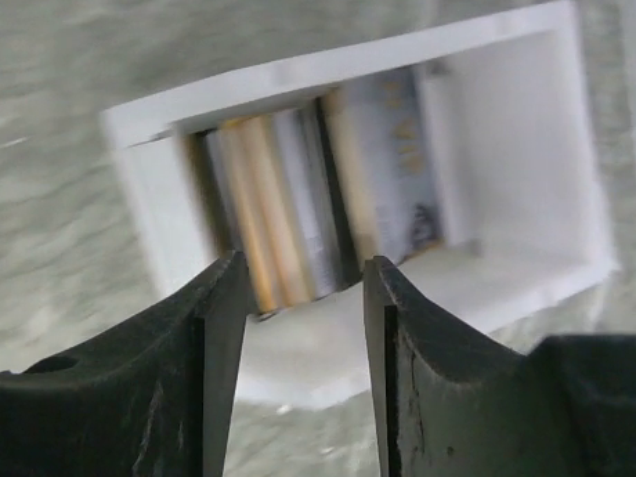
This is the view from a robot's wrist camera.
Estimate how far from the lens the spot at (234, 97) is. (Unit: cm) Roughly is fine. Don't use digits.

Seventeen centimetres

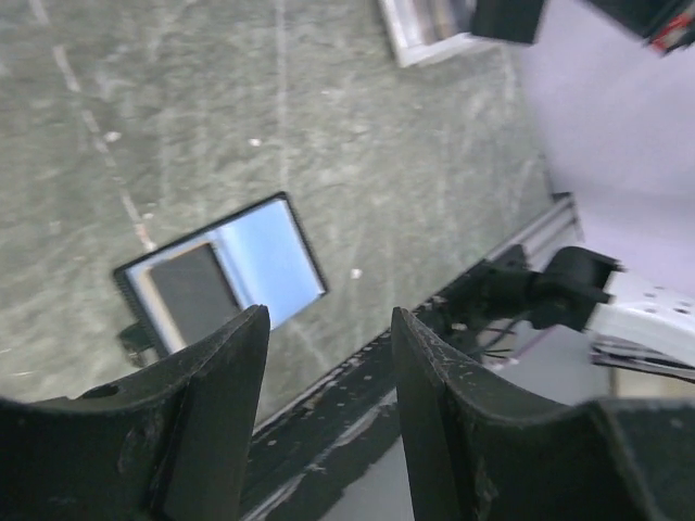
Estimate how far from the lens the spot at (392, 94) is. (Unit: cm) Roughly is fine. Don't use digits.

Forty-seven centimetres

